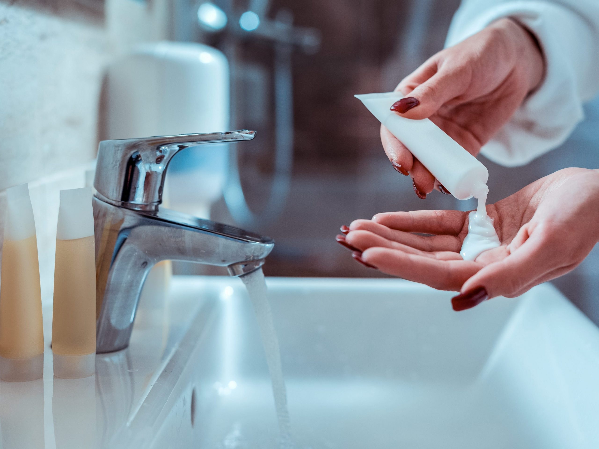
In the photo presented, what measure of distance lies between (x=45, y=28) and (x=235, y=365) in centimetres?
36

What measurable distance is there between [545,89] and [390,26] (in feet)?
2.74

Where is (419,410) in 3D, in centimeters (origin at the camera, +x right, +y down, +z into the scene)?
(12, 18, 49)

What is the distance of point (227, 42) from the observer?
4.20 feet

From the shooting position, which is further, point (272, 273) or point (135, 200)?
point (272, 273)

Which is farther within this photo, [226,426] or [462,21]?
[462,21]

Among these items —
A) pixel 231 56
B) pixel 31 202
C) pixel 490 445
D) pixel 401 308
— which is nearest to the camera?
pixel 31 202

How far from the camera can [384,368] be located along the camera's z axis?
0.54 m

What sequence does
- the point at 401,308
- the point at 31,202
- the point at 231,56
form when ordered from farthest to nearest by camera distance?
1. the point at 231,56
2. the point at 401,308
3. the point at 31,202

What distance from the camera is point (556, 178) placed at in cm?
35

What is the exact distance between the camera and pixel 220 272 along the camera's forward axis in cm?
114

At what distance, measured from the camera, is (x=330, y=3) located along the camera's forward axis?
4.21 ft

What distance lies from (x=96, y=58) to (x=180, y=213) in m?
0.24

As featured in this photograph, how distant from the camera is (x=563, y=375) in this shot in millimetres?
420

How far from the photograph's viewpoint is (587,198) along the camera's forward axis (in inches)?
11.3

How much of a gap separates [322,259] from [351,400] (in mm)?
900

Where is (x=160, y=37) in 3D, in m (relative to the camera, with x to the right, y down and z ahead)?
(-0.21, -0.29, 0.77)

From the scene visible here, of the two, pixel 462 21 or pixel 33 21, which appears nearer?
pixel 33 21

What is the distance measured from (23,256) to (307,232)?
110 centimetres

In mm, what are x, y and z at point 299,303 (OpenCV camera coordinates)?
(0, 89, 562)

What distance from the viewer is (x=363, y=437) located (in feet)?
1.45

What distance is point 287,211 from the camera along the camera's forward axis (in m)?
1.40

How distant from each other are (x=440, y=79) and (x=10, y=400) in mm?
370
